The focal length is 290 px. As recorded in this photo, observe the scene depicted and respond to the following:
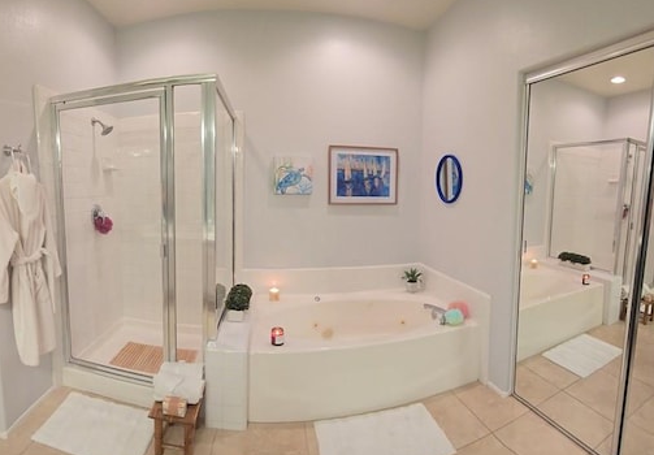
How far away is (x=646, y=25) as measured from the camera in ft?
4.50

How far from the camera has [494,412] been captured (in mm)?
1961

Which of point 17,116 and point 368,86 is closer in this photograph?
point 17,116

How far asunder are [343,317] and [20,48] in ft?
9.43

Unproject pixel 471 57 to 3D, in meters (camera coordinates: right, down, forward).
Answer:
(1.04, -1.25, 2.23)

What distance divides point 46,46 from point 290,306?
2460 millimetres

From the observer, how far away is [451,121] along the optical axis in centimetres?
246

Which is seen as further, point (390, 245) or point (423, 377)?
point (390, 245)

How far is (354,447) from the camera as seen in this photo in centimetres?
162

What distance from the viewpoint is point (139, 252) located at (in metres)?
2.47

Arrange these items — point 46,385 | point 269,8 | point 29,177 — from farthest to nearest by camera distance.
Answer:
point 269,8, point 46,385, point 29,177

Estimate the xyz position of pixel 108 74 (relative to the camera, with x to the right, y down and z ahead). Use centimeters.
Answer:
(-187, -130, 229)

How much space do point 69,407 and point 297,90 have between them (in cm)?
275

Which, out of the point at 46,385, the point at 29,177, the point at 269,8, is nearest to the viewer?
the point at 29,177

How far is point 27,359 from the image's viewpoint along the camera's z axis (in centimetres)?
149

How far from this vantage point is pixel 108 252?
2368mm

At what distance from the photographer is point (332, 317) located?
260 centimetres

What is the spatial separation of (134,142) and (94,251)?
96 cm

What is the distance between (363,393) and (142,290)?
2.02 m

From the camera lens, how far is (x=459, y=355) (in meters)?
2.15

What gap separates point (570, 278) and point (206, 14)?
3230 mm

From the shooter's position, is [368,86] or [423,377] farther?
[368,86]

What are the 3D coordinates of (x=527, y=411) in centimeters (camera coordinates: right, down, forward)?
(122, 113, 199)
